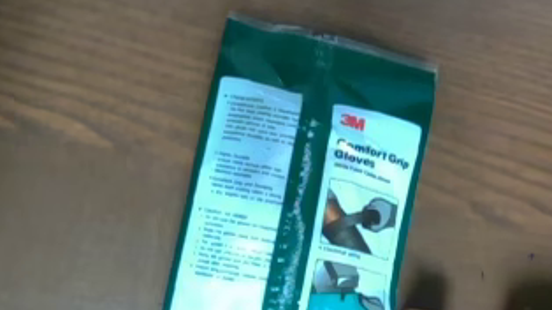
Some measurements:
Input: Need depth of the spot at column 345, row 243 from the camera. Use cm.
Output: 32.5
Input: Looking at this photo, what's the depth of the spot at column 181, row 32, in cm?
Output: 39.2
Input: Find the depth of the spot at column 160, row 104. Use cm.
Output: 38.0
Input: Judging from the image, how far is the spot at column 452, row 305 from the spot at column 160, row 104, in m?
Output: 0.234
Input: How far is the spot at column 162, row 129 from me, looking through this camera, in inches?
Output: 14.9
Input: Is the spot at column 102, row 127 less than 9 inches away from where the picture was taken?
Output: No
